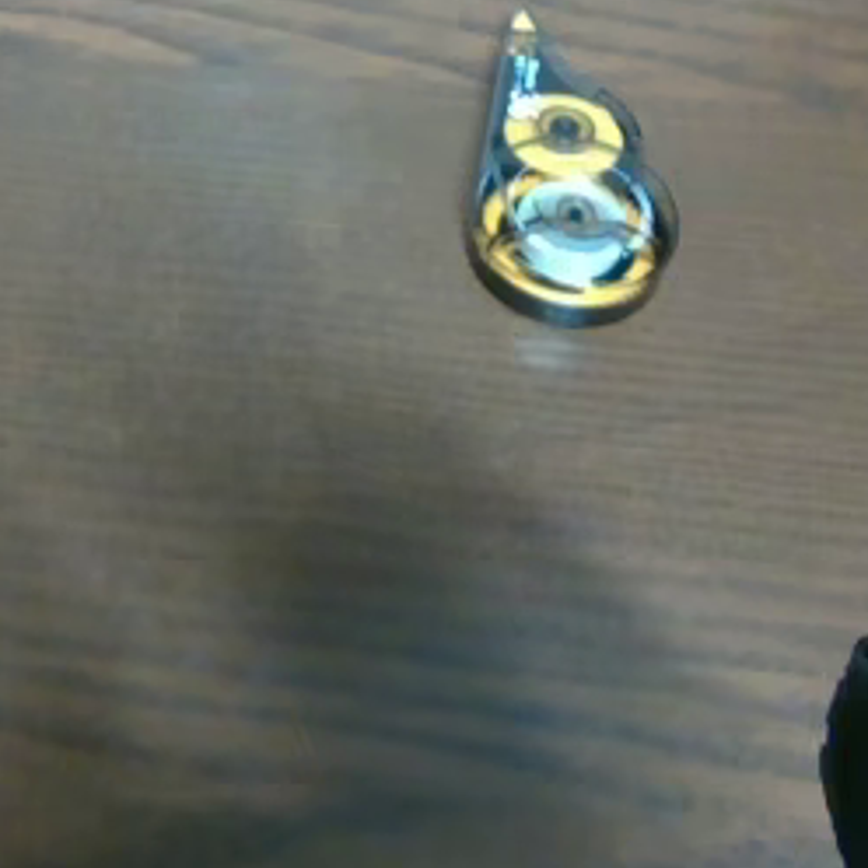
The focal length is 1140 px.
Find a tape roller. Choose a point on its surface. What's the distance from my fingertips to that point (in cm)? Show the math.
Where the fingertips would meet: pixel (288, 698), depth: about 9.5 cm
Tape roller: pixel (575, 218), depth: about 25.8 cm
Ahead = object depth - fingertip depth = 25.8 - 9.5 = 16.3 cm
Right of the fingertips: about 6.3 cm
Down from the fingertips: about -5.1 cm
Straight-line distance = sqrt(ahead^2 + right^2 + down^2) = sqrt(16.3^2 + 6.3^2 + (-5.1)^2) = 18.2 cm
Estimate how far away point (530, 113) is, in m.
0.278
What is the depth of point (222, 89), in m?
0.298
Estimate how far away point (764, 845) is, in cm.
19.1
